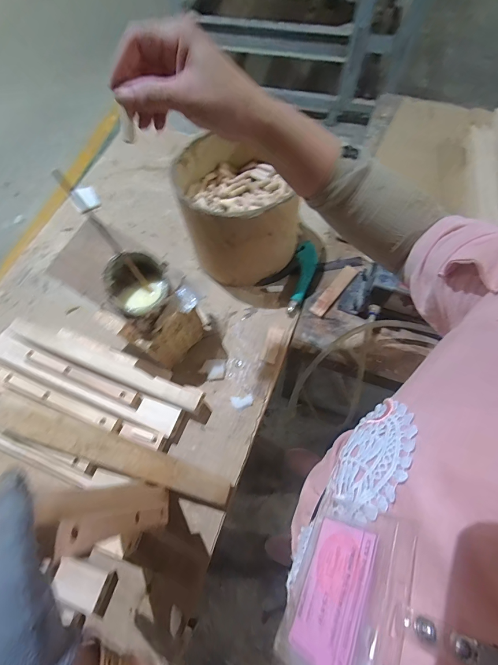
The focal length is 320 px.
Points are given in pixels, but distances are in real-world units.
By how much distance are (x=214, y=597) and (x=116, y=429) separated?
3.362 feet

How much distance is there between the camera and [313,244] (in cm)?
67.5

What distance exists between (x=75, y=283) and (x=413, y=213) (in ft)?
1.43

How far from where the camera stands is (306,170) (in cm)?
29.9

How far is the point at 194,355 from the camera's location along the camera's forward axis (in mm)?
587

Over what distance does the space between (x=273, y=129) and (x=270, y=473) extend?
4.049 ft

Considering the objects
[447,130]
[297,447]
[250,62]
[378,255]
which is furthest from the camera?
[250,62]

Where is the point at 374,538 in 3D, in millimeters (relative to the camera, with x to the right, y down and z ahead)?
(79, 129, 203)

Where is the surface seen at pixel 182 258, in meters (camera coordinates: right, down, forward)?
(-0.141, -0.158, 0.686)

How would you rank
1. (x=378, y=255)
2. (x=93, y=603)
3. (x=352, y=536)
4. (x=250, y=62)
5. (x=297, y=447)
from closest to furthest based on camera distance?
(x=352, y=536)
(x=378, y=255)
(x=93, y=603)
(x=297, y=447)
(x=250, y=62)

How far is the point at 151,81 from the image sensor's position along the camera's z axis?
25.0 cm

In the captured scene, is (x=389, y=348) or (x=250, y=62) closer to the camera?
(x=389, y=348)

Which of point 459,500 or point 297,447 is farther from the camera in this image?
point 297,447

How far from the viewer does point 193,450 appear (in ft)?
1.71

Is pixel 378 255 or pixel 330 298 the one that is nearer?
pixel 378 255

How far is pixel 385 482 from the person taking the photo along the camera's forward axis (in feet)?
0.72

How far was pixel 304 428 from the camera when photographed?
4.376 feet

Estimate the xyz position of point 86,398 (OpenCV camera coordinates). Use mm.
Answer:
(-270, 110, 535)

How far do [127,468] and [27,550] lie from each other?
323 millimetres

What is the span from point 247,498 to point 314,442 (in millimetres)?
342

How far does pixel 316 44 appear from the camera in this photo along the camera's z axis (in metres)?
1.70

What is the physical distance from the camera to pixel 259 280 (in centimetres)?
63.6

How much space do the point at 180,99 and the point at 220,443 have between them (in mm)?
458
